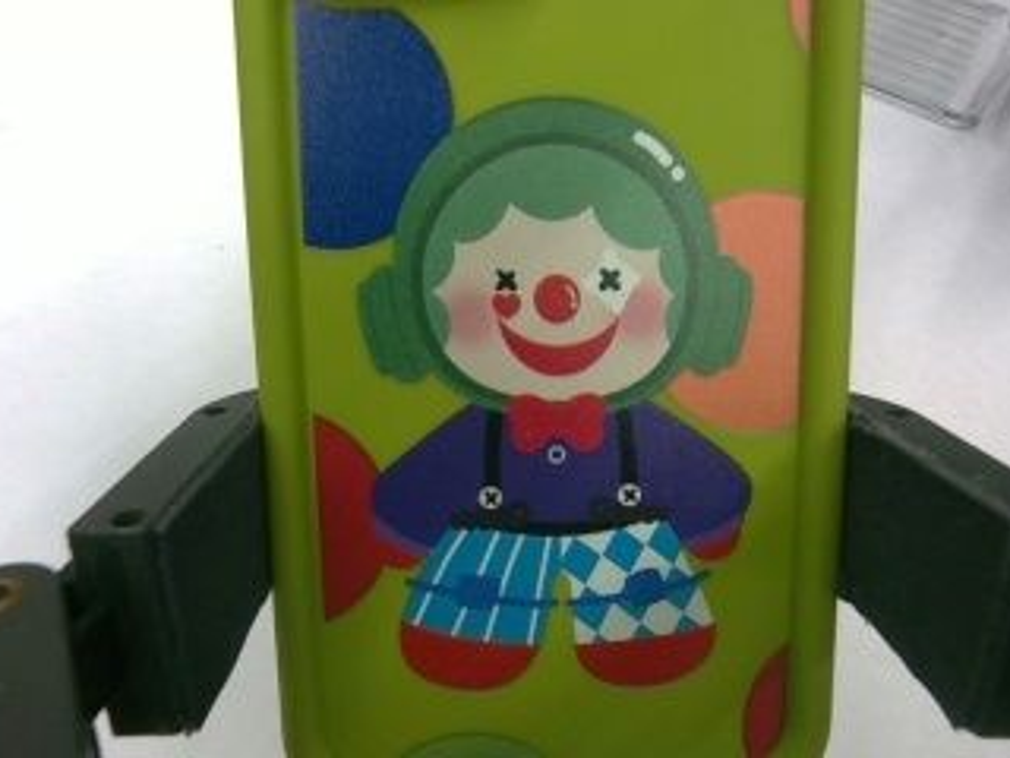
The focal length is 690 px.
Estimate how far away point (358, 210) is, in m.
0.07
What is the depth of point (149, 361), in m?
0.19
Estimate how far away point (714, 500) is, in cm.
7.9
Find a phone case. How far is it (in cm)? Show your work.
Pixel: (550, 172)
Endpoints: (260, 379), (844, 379)
Apparent span = 844 - 260 = 584 px
Real span ~ 6.6 cm
Distance from the camera = focal length * real span / apparent span = 690 * 6.6 / 584 = 7.8 cm
